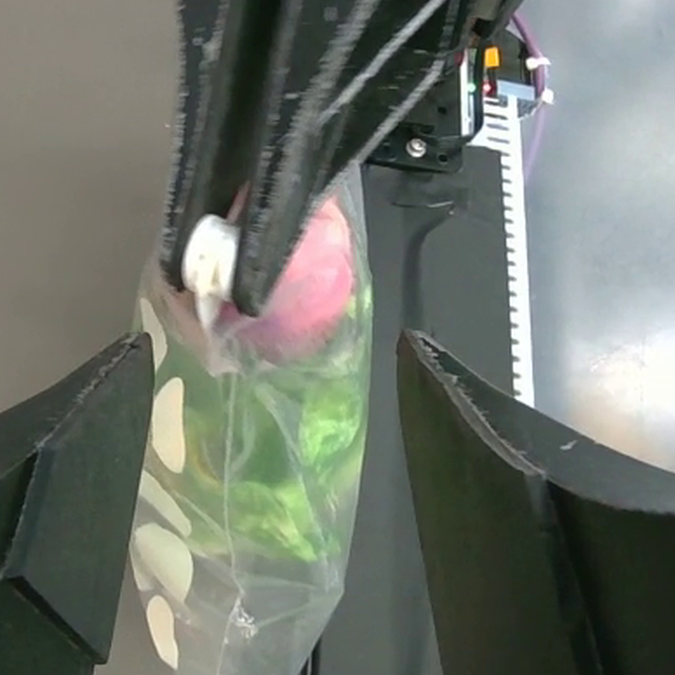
Estimate the distance between the fingertips and the white slider at pixel [211, 251].
Answer: From the end effector fingertips to the white slider at pixel [211, 251] it is 3.3 centimeters.
